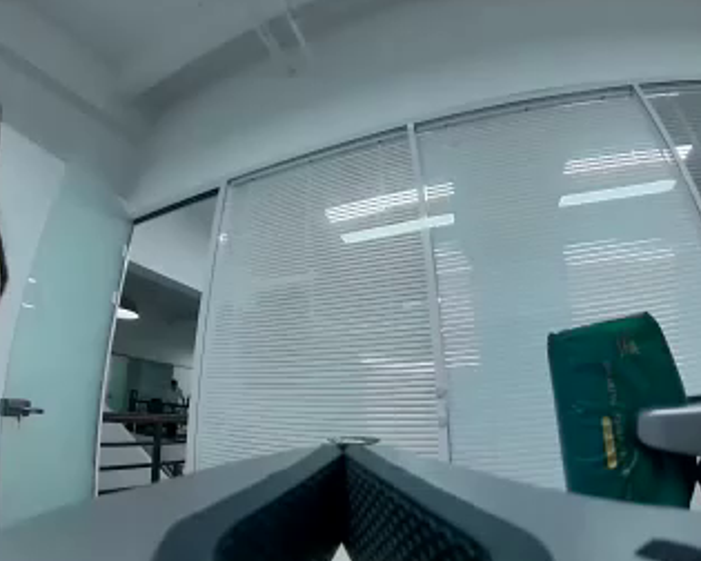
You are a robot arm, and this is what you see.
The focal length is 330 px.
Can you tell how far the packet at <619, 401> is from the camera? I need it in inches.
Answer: About 8 inches
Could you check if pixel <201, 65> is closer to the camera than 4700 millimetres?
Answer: Yep
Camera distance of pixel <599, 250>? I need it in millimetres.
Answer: About 1086 millimetres
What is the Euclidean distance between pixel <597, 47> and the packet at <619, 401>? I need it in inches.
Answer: About 81 inches
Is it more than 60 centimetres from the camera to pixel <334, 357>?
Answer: Yep
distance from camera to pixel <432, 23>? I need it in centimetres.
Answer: About 178 centimetres
